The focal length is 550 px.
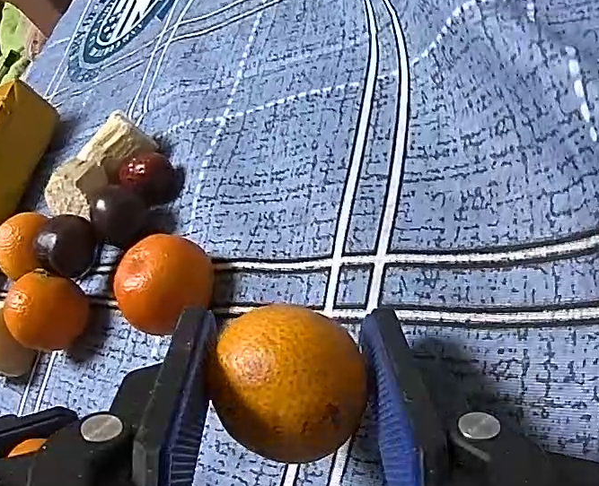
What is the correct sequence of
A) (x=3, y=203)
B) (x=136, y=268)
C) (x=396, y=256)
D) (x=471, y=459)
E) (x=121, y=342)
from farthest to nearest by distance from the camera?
(x=3, y=203), (x=121, y=342), (x=136, y=268), (x=396, y=256), (x=471, y=459)

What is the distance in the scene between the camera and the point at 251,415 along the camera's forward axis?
10.2cm

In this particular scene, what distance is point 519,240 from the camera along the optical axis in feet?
0.418

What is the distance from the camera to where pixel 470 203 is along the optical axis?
14.2 cm

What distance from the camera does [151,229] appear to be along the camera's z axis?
22.3 centimetres

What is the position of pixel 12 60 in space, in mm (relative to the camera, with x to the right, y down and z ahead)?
(-1220, -748, 2022)

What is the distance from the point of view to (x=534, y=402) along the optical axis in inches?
4.28

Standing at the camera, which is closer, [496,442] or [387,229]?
[496,442]

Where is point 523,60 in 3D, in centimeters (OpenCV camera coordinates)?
(5.4, -4.2, 11.9)

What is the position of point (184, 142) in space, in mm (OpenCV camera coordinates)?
(-50, -44, 235)

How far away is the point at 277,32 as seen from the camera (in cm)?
23.6

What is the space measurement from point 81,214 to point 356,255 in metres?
0.128

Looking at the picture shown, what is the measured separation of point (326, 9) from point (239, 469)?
0.183 m

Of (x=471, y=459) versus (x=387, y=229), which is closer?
(x=471, y=459)

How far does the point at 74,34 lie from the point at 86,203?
11.33 inches

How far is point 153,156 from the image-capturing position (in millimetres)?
222

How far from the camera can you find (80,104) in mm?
345

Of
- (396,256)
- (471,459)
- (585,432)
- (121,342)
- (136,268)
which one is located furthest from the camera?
(121,342)

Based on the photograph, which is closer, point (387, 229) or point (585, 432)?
point (585, 432)

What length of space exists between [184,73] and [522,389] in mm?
220

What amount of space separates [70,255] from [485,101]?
0.160 metres

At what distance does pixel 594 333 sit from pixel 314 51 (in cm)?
15.6

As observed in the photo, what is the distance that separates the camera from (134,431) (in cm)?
8.1
